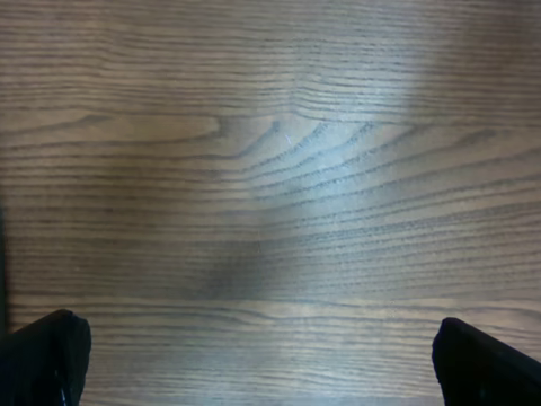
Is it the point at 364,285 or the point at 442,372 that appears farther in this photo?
the point at 364,285

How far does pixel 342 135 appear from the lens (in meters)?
0.247

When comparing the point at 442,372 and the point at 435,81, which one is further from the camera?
the point at 435,81

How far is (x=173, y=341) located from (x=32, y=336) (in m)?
0.189

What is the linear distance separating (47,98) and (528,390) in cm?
27.3

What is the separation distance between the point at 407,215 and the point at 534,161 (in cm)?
9.6

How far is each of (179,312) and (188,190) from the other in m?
0.085

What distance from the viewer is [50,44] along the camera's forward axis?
23.0 cm

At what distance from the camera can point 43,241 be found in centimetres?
24.1

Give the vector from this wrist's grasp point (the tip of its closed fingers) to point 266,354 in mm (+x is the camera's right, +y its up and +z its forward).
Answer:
(1, -73, 162)

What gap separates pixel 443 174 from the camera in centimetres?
25.4

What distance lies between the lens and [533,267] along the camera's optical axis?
0.264m

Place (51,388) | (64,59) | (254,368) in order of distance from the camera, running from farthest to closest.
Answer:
(254,368) > (64,59) > (51,388)

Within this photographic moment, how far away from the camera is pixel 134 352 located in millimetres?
251

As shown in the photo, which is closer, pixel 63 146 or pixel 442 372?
pixel 442 372

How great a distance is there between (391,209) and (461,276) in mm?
71

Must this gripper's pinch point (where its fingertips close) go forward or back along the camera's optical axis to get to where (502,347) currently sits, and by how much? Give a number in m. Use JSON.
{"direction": "back", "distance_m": 0.019}

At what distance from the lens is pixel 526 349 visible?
10.59 inches

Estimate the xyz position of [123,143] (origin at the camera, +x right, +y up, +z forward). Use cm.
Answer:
(-9.7, 3.9, 23.8)

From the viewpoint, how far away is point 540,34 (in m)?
0.249

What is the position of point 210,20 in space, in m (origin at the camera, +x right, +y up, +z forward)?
(-0.039, 0.118, 0.235)

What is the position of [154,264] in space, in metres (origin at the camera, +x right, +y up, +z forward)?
(-0.079, -0.042, 0.247)

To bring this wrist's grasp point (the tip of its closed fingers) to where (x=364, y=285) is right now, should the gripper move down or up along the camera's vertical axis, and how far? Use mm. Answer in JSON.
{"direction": "down", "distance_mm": 24}

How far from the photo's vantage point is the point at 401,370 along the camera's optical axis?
10.43 inches

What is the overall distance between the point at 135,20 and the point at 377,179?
190mm

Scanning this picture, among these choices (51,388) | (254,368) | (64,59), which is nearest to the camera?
(51,388)

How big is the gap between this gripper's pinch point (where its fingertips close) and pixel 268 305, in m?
0.163
